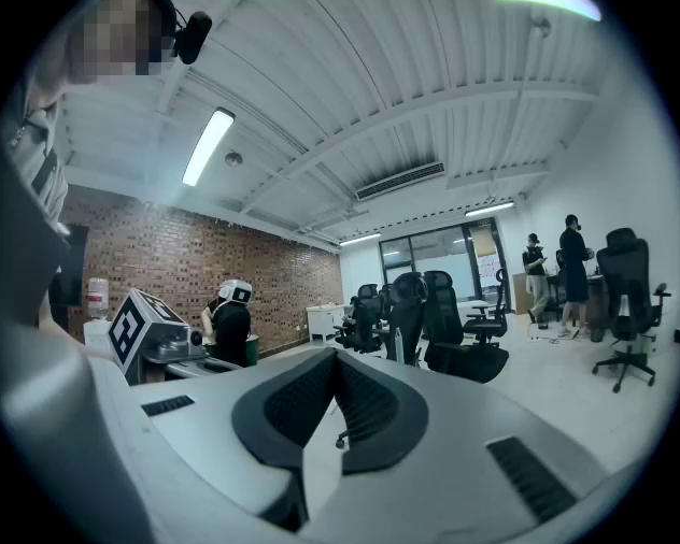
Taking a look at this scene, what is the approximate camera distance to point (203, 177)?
181.1 centimetres

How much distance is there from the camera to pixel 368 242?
520.5 centimetres

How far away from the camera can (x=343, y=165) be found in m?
2.17

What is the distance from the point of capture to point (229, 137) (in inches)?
53.02

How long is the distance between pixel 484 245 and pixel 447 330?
13.278 feet

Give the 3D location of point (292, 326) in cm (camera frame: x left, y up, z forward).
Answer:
(104.6, -119.6, 338.7)

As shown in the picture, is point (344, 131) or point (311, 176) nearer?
point (344, 131)

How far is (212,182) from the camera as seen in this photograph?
1959 millimetres

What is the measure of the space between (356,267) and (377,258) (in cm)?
73.6

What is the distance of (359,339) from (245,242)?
2.56 meters

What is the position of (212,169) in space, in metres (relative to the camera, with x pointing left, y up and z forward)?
(1.829, 1.484, 1.729)

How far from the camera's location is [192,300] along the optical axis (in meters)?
1.83

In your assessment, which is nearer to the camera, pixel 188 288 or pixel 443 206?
pixel 188 288

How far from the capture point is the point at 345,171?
7.574 ft

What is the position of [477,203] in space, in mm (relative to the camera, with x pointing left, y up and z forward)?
(-3585, 1767, 3337)

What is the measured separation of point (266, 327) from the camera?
283.2 cm

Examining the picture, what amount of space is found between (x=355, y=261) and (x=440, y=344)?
4518 mm

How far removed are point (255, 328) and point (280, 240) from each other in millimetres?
1937

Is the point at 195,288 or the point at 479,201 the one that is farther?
the point at 479,201

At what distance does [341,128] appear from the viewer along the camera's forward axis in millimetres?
1556

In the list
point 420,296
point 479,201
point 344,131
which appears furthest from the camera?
point 479,201

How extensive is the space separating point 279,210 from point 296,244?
1.01 m

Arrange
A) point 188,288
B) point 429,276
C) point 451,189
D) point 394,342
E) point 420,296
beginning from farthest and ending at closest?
point 451,189, point 188,288, point 429,276, point 420,296, point 394,342
